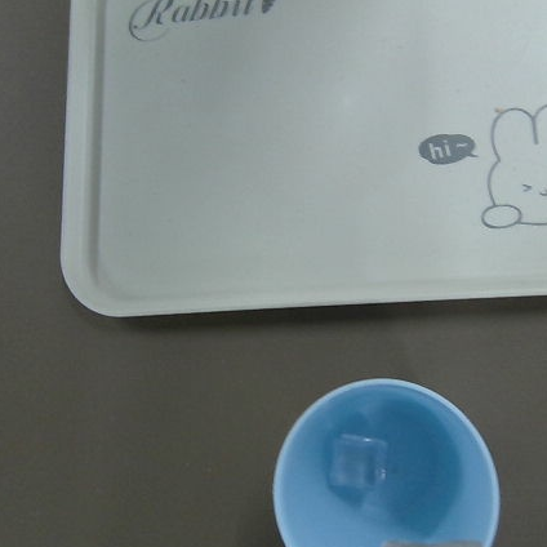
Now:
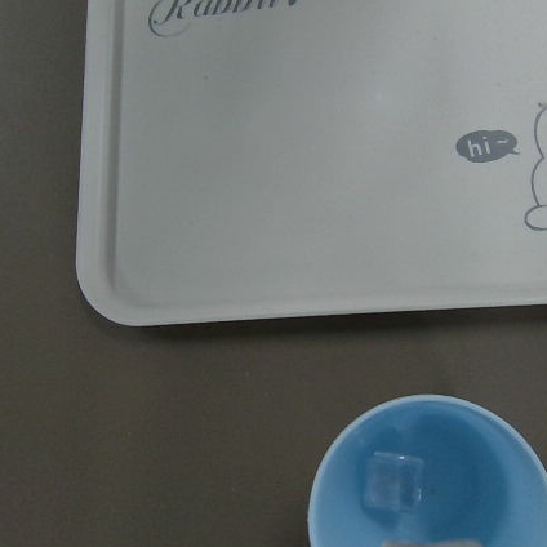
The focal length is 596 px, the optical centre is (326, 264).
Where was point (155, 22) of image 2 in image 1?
[135, 27]
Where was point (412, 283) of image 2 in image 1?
[377, 277]
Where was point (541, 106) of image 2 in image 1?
[498, 112]
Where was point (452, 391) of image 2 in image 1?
[413, 378]
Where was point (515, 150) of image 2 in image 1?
[473, 153]
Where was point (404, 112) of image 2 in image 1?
[371, 117]
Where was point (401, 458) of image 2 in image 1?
[367, 440]
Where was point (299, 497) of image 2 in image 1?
[271, 476]
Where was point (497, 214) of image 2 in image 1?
[456, 213]
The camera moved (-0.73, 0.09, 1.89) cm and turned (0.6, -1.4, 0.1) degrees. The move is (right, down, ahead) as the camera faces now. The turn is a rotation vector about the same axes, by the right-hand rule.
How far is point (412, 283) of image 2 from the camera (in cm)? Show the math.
Match in image 1: (377, 277)
Lens distortion: small
With the camera's turn undone = (377, 277) rotated by (-0.6, 1.4, -0.1) degrees = (392, 283)
Disparity in x = 392 - 412 = -20 px
Pixels from centre = 392 - 326 = 66 px
Depth = (focal length * move right - pixels from centre * move ahead) / disparity = (596 * (-0.73) - 66 * 1.89) / (-20) = (-435.08 - 124.74) / (-20) = -559.82 / (-20) = 28.0 cm
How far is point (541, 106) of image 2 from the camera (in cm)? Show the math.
Match in image 1: (498, 112)
Lens distortion: small
With the camera's turn undone = (498, 112) rotated by (-0.6, 1.4, -0.1) degrees = (513, 117)
Disparity in x = 513 - 541 = -28 px
Pixels from centre = 513 - 326 = 187 px
Depth = (focal length * move right - pixels from centre * move ahead) / disparity = (596 * (-0.73) - 187 * 1.89) / (-28) = (-435.08 - 353.43) / (-28) = -788.51 / (-28) = 28.2 cm
